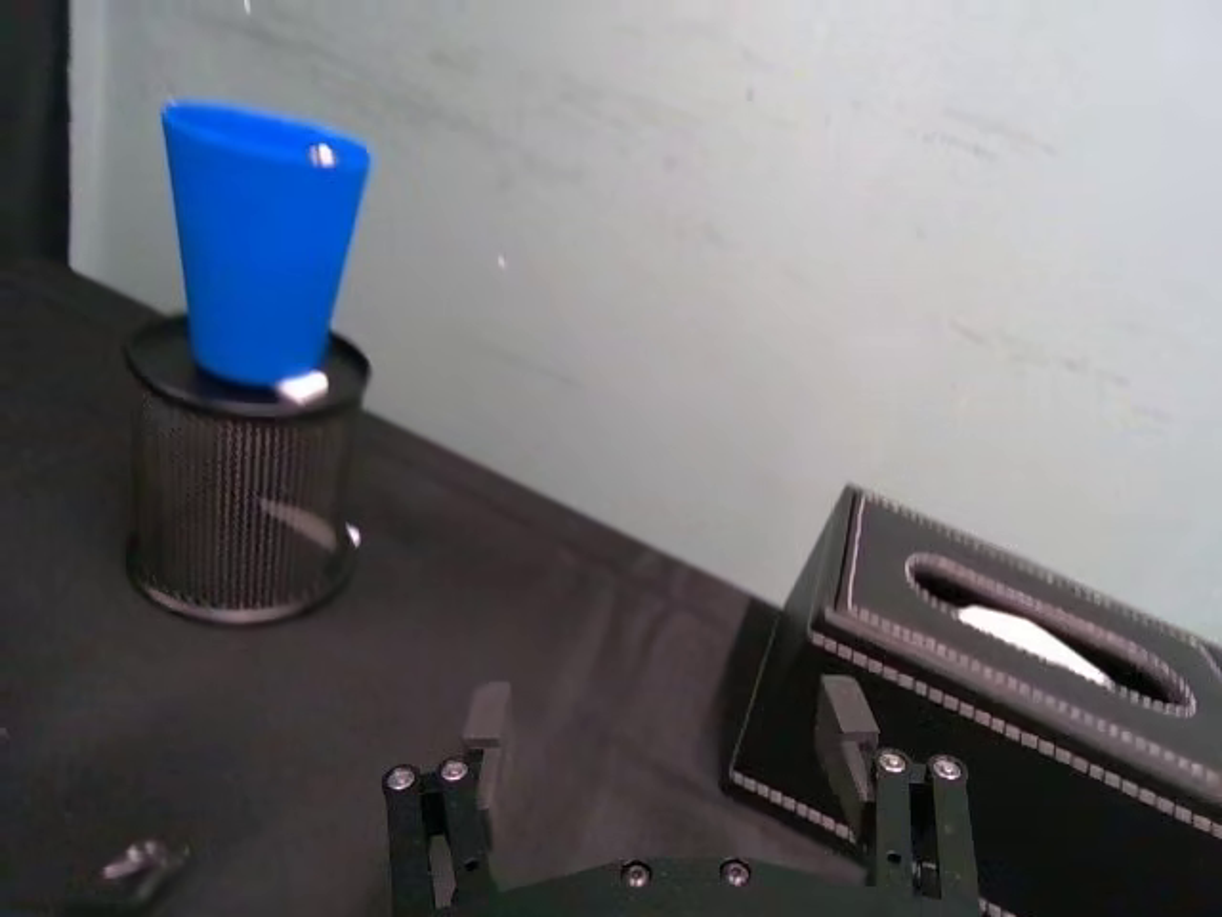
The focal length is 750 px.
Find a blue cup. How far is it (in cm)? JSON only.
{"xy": [262, 241], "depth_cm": 23.2}
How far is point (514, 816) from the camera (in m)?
0.259
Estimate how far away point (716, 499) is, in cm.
74.9
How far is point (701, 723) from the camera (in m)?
0.323
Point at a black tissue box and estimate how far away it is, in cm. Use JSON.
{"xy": [995, 707], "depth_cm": 24.3}
